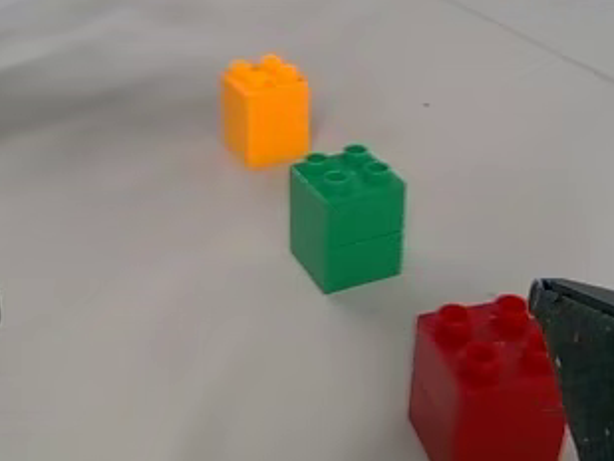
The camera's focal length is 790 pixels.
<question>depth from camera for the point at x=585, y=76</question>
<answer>It's 44.5 centimeters away.</answer>
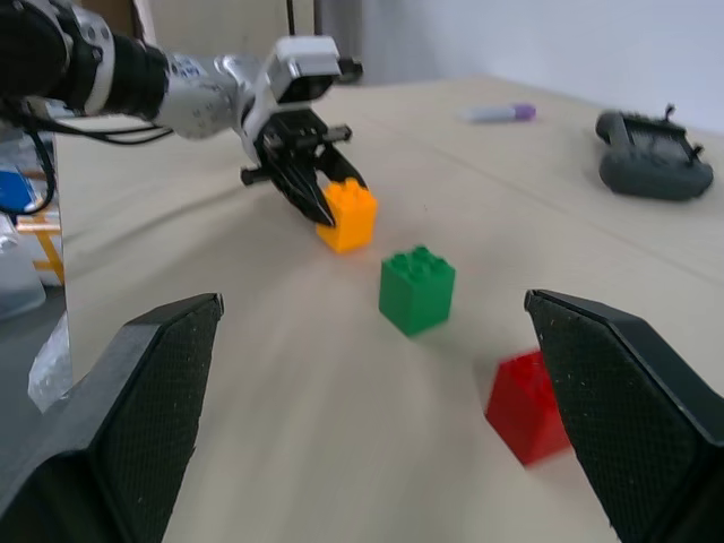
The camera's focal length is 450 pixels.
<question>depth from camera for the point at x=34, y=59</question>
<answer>It's 25.4 centimeters away.</answer>
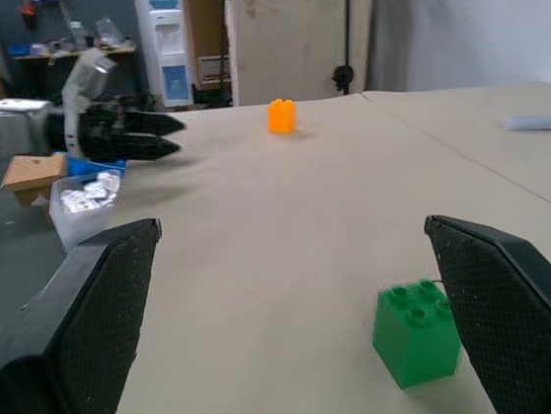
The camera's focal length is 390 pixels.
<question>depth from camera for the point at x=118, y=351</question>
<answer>It's 7.5 centimeters away.</answer>
